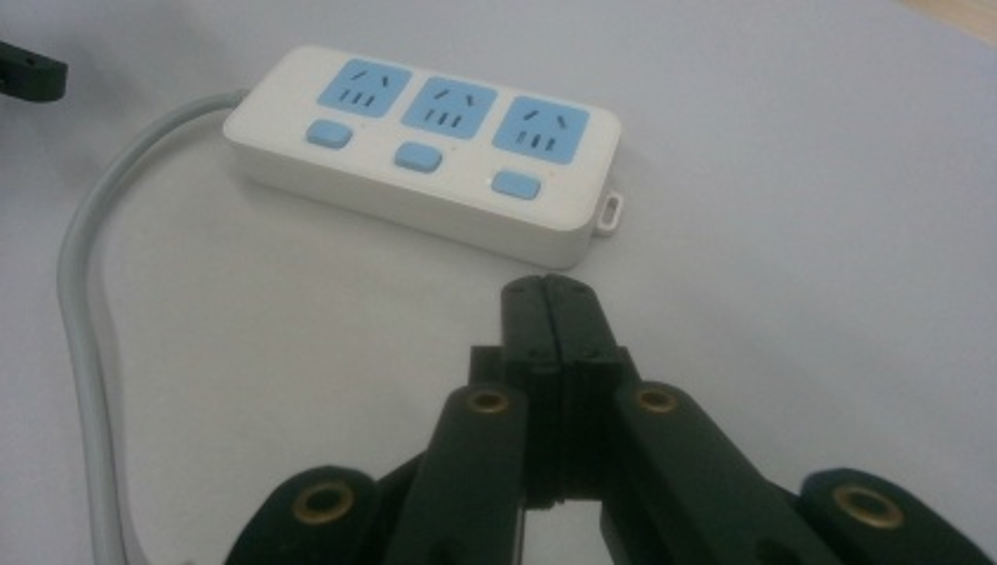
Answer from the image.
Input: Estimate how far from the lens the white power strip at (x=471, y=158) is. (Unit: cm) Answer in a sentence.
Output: Seen from the camera, the white power strip at (x=471, y=158) lies at a depth of 20.8 cm.
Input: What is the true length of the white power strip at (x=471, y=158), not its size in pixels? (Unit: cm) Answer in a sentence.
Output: Based on the photo, the length of the white power strip at (x=471, y=158) is estimated at 17.7 cm.
